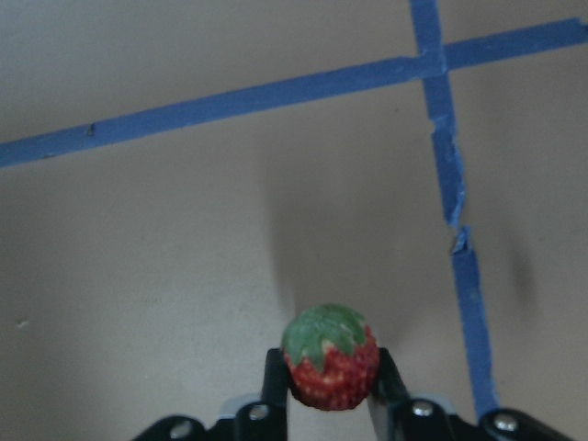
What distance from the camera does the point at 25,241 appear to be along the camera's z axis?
181 mm

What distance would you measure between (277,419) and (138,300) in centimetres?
9.3

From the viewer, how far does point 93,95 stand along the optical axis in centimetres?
17.3

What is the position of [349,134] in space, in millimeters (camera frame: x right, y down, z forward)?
(21, -34, 164)

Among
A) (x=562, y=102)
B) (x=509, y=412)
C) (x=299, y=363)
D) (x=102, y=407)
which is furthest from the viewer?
(x=102, y=407)

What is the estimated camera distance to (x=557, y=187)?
15.9cm

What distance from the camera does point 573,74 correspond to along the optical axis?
155 mm

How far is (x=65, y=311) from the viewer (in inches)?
7.15

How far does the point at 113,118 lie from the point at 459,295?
0.15 m

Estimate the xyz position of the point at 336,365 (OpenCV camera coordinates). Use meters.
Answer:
(0.012, 0.042, 0.124)

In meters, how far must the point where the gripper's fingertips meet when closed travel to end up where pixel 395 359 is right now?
0.03

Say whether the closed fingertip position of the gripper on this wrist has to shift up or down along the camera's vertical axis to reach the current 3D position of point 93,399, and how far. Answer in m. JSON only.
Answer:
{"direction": "down", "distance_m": 0.019}

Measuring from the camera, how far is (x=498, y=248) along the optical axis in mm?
163

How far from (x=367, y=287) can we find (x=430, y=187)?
0.04 meters

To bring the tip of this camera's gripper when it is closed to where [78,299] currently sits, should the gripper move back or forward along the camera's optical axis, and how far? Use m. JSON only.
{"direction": "forward", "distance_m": 0.020}

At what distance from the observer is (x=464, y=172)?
0.16 metres

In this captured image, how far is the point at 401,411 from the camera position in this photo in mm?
115

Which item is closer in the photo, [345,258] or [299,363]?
[299,363]

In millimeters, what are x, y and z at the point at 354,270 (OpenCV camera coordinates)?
(23, 19, 168)

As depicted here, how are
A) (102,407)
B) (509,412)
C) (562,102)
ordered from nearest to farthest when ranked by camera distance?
(509,412)
(562,102)
(102,407)

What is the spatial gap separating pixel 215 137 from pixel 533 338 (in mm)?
146

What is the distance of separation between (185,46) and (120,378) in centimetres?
14.0

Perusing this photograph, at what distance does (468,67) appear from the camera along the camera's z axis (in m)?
0.16

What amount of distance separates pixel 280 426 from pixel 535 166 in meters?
0.13

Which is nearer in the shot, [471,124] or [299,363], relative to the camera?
[299,363]

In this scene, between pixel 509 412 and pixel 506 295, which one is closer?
pixel 509 412

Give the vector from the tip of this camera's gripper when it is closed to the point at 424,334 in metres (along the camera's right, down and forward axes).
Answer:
(0.038, -0.013, 0.007)
